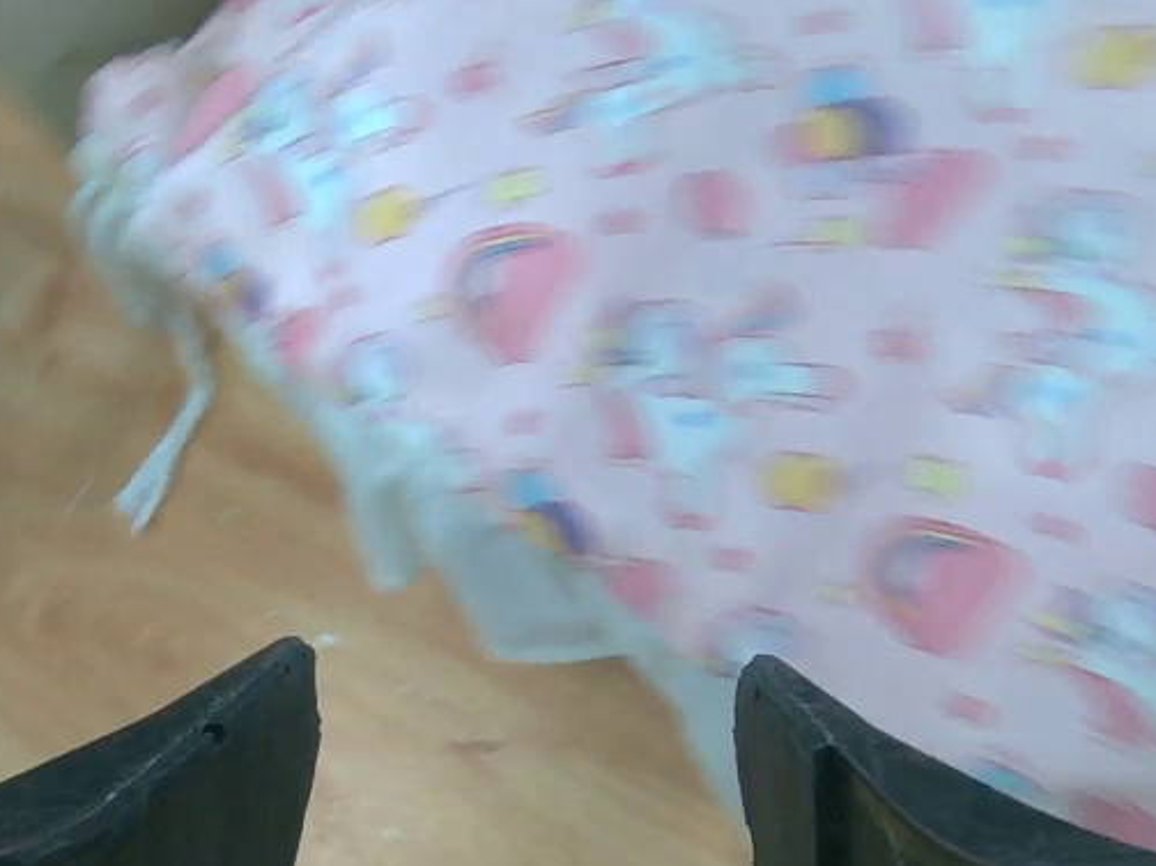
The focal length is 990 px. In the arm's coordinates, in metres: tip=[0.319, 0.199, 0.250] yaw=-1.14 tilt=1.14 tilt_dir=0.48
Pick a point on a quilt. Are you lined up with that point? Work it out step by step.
Quilt: at (977, 341)
Going straight down, the gripper lands at: (631, 750)
Offset right in the image ≈ 0.096 m
Offset up in the image ≈ 0.086 m
Image right, in the arm's axes = (cos(yaw), sin(yaw)) = (cos(-1.14), sin(-1.14)) = (0.418, -0.909)
Image up, in the arm's axes = (-sin(yaw), cos(yaw)) = (0.909, 0.418)
Move = offset right × image right + offset up × image up = 0.096 × (0.418, -0.909) + 0.086 × (0.909, 0.418) = (0.118, -0.051) m
New position = tip + move = (0.319, 0.199) + (0.118, -0.051) = (0.437, 0.148) m
Distance to move = √(0.118² + (-0.051)²) = 0.129 m
Lined up (within 0.02 m)? 0.129 ≥ 0.02, so no
